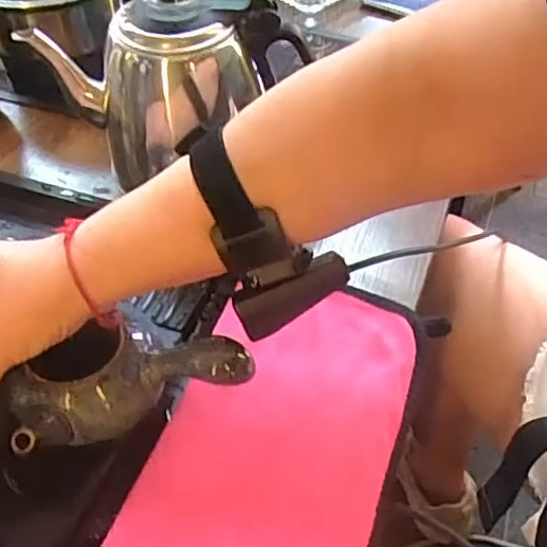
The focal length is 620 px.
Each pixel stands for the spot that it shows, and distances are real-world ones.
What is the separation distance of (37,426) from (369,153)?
9.20 inches

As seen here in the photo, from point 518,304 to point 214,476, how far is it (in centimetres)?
31.5

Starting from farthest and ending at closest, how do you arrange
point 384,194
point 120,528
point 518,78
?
point 120,528 > point 384,194 > point 518,78

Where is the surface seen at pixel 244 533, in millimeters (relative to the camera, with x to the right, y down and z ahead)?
(-15, 145, 346)

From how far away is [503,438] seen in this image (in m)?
0.548

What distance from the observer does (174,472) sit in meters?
0.368

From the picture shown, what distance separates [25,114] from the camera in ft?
1.991

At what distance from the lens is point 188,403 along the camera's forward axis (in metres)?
0.396

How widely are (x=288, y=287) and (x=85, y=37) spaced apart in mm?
385

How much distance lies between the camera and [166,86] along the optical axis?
44.2 centimetres

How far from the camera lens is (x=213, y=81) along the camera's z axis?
458mm

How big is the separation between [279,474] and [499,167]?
0.214 meters

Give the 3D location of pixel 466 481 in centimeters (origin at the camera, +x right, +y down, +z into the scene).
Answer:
(26.4, 28.7, 82.0)

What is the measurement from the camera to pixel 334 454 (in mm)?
375

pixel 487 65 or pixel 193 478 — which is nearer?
pixel 487 65

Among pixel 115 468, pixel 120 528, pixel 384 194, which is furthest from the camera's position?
pixel 115 468

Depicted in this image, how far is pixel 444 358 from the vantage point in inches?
21.94

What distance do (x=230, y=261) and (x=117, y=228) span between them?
2.28 inches

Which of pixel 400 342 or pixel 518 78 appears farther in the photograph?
pixel 400 342

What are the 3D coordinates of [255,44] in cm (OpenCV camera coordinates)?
(-1.1, -15.7, 44.5)

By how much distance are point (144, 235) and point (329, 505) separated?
0.183 m

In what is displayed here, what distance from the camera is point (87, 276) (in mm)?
339

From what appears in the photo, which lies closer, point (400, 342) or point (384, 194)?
point (384, 194)
